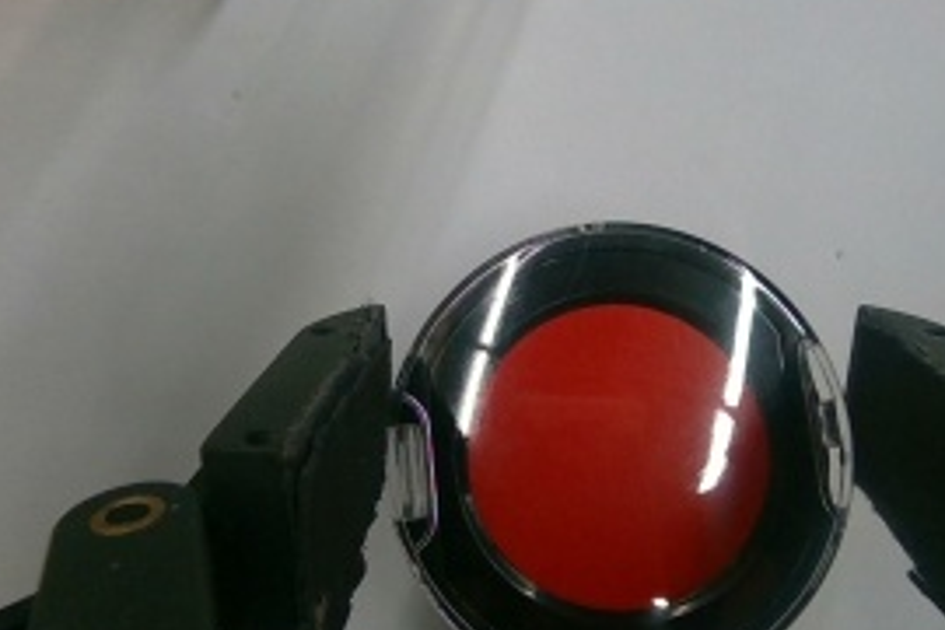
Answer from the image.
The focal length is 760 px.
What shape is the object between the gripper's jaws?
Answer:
Round, like a disc
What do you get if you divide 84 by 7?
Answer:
Dividing 84 by 7 gives 12.
Planning a pinch grasp on the round red-topped disc at (607, 460): how wide is it? Reply in plain English.
Answer:
Roughly 34 mm.
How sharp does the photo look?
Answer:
Somewhat soft and grainy
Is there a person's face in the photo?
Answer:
No, there isn't.
